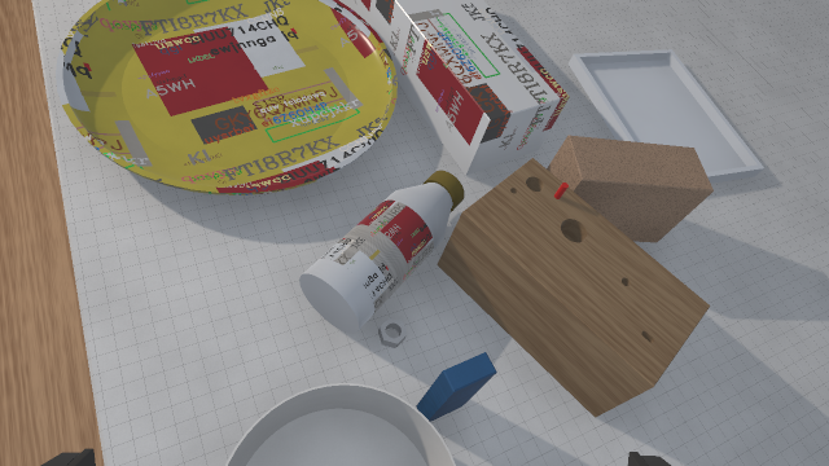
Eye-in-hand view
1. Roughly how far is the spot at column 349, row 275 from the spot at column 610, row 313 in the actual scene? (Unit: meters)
0.156
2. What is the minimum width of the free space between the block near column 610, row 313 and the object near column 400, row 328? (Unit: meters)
0.054
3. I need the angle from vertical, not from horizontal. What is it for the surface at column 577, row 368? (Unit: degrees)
0
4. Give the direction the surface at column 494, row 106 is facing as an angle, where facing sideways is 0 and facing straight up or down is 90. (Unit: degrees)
90
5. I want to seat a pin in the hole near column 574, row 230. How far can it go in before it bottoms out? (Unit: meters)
0.017
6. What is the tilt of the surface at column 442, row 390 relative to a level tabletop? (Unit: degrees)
90
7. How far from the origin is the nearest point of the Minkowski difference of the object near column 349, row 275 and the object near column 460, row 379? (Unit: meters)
0.055
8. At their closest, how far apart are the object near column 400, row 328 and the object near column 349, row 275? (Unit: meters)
0.010
